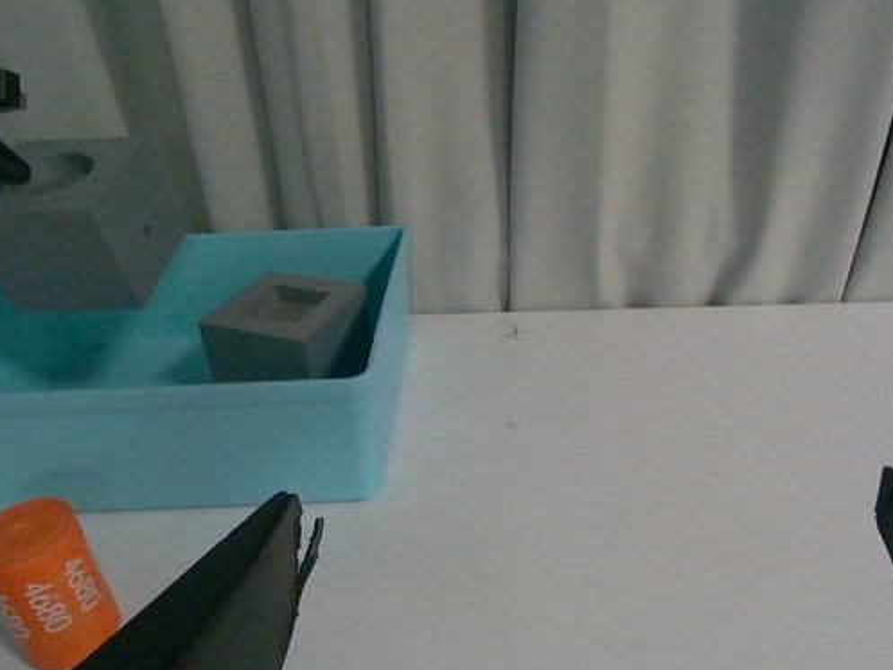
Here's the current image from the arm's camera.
[request] How far left/right must the TCP travel to sit in line with the cylinder? Measure in centimeters. A rough figure will do.
[reply] Left by 23cm
[request] What distance along the pointing axis separates the jaws from the cylinder? Measure in centimeters. A rough figure will do.
[reply] 16cm
[request] Based on the hand-eye camera, up or down to aim at the cylinder?
[reply] Down
